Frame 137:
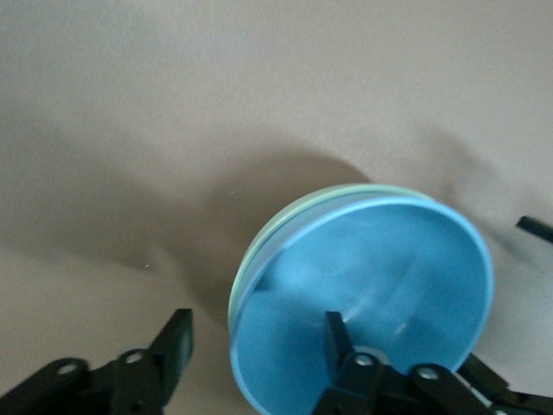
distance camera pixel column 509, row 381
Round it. Roughly 28 centimetres from the viewpoint.
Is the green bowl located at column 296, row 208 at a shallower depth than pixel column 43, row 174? Yep
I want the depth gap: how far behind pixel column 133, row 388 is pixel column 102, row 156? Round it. That's about 9 centimetres.
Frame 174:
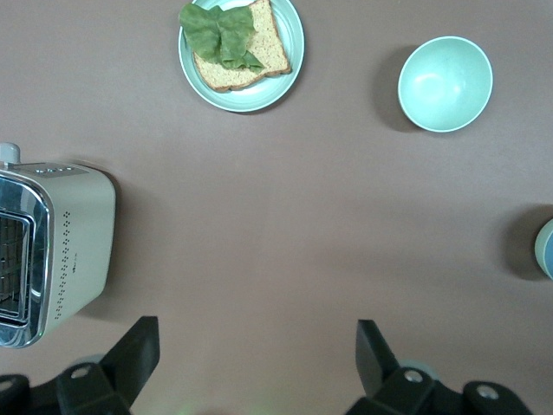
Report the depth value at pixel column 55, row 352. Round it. Pixel column 55, row 352 sits about 67 centimetres away.
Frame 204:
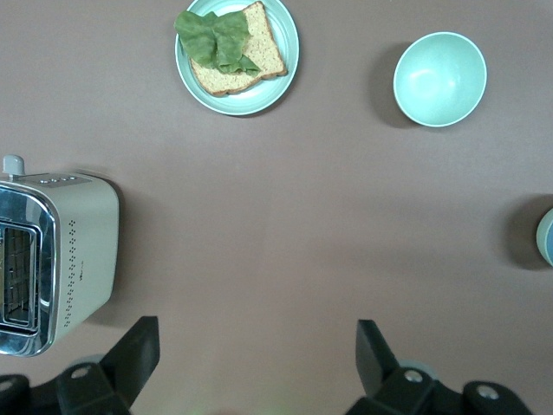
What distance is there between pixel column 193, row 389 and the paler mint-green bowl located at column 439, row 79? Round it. Roughly 73 centimetres.
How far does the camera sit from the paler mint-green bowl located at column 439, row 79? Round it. Looks like 54 centimetres.
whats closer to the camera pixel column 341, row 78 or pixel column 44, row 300 Pixel column 44, row 300 is in front.
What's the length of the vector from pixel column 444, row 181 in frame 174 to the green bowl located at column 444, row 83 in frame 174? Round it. It's about 16 centimetres.
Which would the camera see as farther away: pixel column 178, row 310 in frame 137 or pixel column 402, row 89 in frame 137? My answer is pixel column 402, row 89 in frame 137.
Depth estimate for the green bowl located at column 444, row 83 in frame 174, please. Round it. That's 53 centimetres.
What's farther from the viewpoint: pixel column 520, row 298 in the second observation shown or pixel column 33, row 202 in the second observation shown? My answer is pixel column 520, row 298 in the second observation shown.
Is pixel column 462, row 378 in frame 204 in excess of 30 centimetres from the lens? Yep
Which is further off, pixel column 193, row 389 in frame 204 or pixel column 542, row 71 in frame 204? My answer is pixel column 193, row 389 in frame 204.
